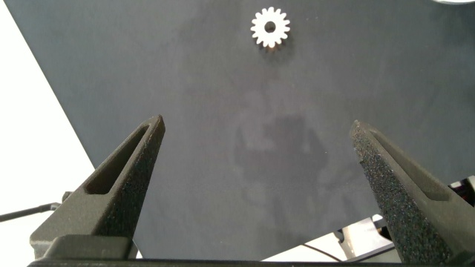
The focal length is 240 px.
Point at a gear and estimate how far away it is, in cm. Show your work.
Position in the image: (269, 28)
Edges: (252, 36), (284, 19)
Span in the image = √((284 - 252)² + (36 - 19)²) = 36 px
True span ≈ 4.6 cm
Distance = focal length · true span / span in the image = 240 · 4.6 / 36 = 30.7 cm
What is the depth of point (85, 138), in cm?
40.4
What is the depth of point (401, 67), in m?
0.33
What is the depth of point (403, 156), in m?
0.10
